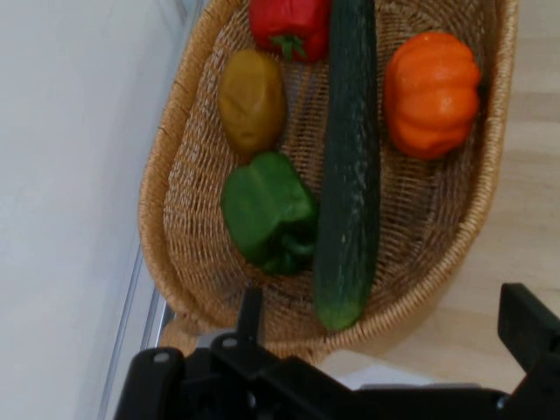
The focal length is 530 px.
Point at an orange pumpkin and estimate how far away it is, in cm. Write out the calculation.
Location: (432, 74)
Edges: (432, 32), (432, 158)
Apparent size = 158 - 32 = 126 px
Real size ≈ 8.3 cm
Depth = focal length * real size / apparent size = 530 * 8.3 / 126 = 34.9 cm
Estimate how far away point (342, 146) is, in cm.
35.6
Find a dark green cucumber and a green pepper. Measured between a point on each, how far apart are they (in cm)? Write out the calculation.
Dark green cucumber: at (351, 192), depth ≈ 33.6 cm
Green pepper: at (269, 207), depth ≈ 36.5 cm
Difference in the image plane ≈ 5.4 cm
Depth difference = 36.5 - 33.6 = 2.9 cm
Distance = sqrt(difference in the image plane^2 + depth difference^2) = sqrt(5.4^2 + 2.9^2) = 6.1 cm
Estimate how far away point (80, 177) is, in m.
0.509
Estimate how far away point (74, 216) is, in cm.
50.0
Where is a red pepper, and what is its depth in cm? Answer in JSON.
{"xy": [290, 28], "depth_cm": 42.8}
